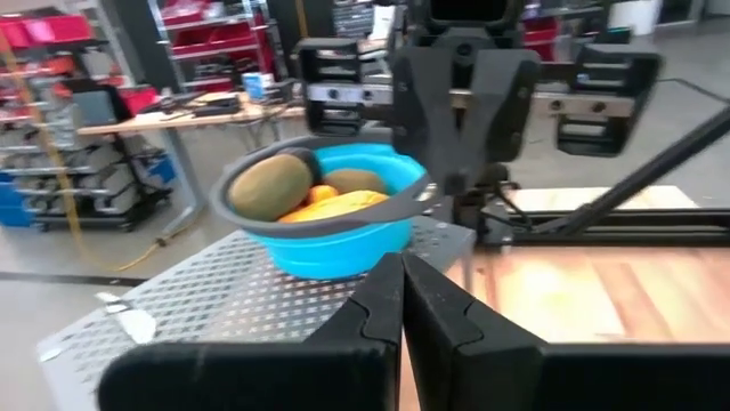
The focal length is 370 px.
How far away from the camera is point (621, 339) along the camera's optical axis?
1.308 feet

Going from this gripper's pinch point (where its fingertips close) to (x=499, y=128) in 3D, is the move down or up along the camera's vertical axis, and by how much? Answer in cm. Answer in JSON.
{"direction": "up", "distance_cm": 6.0}

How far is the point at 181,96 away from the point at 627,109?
2549 millimetres

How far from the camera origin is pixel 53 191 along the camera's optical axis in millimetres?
2624

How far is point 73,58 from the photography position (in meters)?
2.23

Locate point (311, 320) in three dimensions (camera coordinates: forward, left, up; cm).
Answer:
(27.8, 4.2, -8.4)

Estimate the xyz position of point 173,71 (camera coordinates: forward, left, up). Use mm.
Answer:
(4667, 2472, 1753)

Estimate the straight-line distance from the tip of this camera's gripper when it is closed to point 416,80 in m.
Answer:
0.10

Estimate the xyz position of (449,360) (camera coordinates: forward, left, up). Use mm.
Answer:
(62, -14, -25)

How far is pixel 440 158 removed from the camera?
15.4 centimetres

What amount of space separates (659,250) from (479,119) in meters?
0.51

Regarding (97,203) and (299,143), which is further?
(97,203)

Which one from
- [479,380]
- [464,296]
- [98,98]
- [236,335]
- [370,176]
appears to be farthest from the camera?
[98,98]

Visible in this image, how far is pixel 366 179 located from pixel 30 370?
2098 mm

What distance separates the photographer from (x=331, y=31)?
4.25 metres

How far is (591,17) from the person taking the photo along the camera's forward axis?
3.13 meters

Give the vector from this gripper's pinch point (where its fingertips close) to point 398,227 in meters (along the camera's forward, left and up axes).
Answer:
(0.190, -0.015, 0.004)

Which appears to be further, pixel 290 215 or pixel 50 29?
pixel 50 29

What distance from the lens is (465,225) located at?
0.56 metres

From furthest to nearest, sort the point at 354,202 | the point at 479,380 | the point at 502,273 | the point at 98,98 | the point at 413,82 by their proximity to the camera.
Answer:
the point at 98,98 → the point at 502,273 → the point at 354,202 → the point at 413,82 → the point at 479,380

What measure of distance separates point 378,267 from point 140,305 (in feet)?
1.03

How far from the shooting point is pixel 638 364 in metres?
0.03

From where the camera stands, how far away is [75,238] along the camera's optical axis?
105.07 inches

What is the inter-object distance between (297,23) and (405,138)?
465.5 cm

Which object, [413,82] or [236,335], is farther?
[236,335]

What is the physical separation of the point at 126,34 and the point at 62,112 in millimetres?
3055

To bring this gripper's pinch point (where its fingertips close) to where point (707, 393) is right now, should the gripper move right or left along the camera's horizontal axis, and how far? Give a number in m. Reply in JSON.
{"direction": "right", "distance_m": 0.022}
